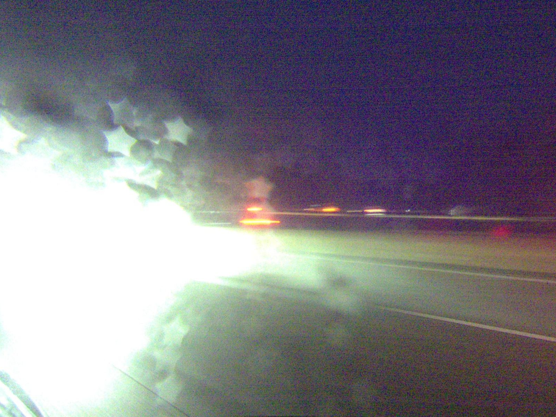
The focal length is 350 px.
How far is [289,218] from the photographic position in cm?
2632

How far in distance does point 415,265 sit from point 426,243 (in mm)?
725

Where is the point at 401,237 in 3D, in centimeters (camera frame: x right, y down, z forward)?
(374, 85, 1048)

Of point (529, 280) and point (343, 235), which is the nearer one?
point (529, 280)

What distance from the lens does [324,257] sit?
36.3 ft

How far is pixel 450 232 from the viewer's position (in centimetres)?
1179

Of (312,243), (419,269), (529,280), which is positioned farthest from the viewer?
(312,243)

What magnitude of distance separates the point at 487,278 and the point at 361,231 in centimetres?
578

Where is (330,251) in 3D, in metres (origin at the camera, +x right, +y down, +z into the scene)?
(1.84, 1.43, 12.02)

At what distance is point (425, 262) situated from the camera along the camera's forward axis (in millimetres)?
9719

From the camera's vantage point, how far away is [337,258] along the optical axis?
11222mm

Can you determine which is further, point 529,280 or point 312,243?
point 312,243

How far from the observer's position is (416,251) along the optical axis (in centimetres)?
1011

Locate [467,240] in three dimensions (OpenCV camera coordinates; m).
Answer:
(5.08, 0.84, 9.24)

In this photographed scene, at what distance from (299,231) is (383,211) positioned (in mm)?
37481

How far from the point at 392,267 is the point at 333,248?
2605mm

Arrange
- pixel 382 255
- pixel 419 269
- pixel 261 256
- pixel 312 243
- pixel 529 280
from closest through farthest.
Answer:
pixel 529 280 < pixel 419 269 < pixel 382 255 < pixel 312 243 < pixel 261 256

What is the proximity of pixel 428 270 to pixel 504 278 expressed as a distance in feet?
5.31

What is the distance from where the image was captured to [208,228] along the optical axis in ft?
56.3

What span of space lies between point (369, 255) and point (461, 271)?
9.85ft

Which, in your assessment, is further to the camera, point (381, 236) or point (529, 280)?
point (381, 236)

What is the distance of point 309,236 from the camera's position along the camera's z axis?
42.3ft

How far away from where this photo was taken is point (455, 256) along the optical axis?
9397 millimetres
